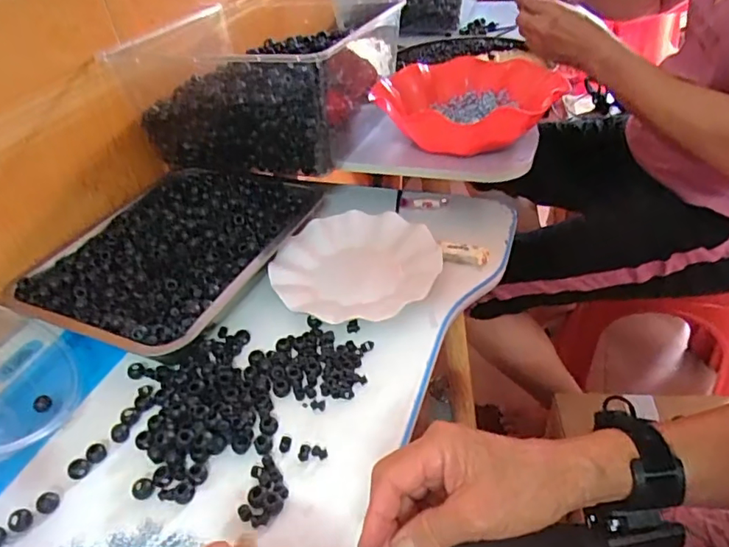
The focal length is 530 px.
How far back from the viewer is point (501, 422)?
115.0 cm

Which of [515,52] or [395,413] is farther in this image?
[515,52]

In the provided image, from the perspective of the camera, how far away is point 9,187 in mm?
537

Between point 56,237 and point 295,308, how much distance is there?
0.298 meters

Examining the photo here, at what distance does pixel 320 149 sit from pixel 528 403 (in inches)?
29.02

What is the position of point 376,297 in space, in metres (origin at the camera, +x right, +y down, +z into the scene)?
(0.013, 0.025, 0.558)

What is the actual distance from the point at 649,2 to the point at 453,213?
25.23 inches

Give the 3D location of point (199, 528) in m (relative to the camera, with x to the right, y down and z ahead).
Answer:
(-0.120, 0.185, 0.386)

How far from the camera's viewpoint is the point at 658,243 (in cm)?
82.2

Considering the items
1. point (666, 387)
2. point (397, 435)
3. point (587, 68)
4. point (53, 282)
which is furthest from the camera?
point (666, 387)

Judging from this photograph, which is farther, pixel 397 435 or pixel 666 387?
pixel 666 387

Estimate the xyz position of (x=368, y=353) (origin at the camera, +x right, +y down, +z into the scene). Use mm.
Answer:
(4, 75, 497)

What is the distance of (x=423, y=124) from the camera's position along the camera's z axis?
0.589m

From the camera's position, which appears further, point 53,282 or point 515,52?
point 515,52

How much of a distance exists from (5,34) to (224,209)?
0.875 ft

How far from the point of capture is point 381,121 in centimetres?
74.8

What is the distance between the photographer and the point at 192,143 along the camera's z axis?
0.647m

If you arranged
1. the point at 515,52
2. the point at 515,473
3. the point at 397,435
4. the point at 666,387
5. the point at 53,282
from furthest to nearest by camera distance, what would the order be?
the point at 666,387 > the point at 515,52 > the point at 53,282 > the point at 397,435 > the point at 515,473

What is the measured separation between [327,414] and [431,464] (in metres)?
0.150

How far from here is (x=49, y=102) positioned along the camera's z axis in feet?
1.871

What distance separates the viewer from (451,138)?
1.964ft

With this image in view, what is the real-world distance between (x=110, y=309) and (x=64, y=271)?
0.087 m

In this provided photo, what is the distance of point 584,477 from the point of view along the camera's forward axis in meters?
0.315
